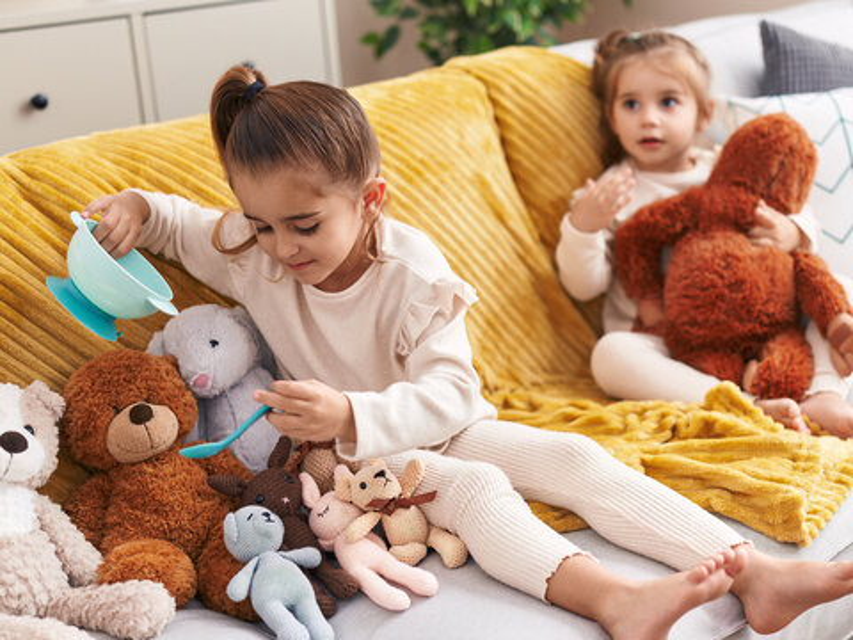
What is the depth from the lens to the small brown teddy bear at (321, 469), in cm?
120.4
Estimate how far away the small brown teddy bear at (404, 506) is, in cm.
113.3
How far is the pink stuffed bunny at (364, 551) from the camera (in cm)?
109.1
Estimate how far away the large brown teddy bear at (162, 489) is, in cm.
114.0
